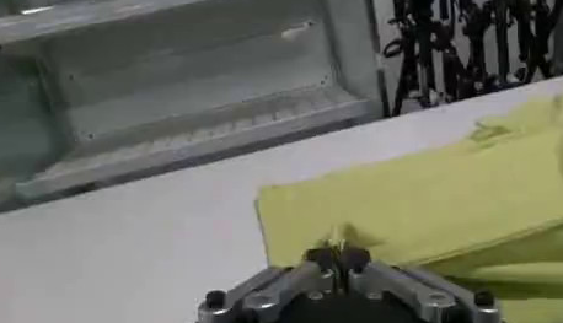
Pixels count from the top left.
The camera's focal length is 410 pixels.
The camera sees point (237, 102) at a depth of 140.3 cm.
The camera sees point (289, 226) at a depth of 37.4 cm.
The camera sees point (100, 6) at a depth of 95.2 cm.
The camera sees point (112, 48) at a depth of 131.5 cm.
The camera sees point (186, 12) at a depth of 130.6 cm.
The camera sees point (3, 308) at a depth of 36.3 cm.
